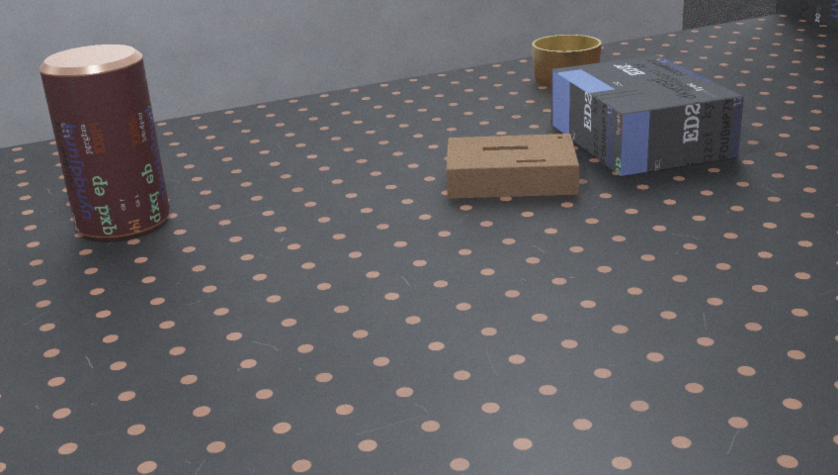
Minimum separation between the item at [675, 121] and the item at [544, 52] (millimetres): 88 mm
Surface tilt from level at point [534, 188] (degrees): 90°
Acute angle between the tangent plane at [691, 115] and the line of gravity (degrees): 0°
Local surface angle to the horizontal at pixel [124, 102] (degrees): 90°
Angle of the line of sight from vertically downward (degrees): 65°
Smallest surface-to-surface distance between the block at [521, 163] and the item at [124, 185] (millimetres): 200 mm
